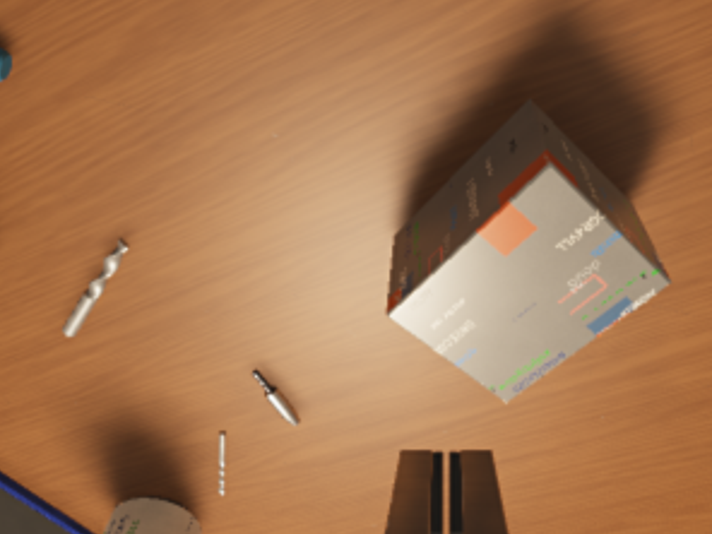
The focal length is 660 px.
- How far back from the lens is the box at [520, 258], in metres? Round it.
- 0.21 m
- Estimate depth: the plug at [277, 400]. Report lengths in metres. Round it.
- 0.33 m
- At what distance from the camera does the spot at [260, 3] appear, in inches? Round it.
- 10 in
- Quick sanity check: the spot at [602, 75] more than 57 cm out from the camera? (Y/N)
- N
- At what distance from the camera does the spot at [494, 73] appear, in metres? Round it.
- 0.24 m
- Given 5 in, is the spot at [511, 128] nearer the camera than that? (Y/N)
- N
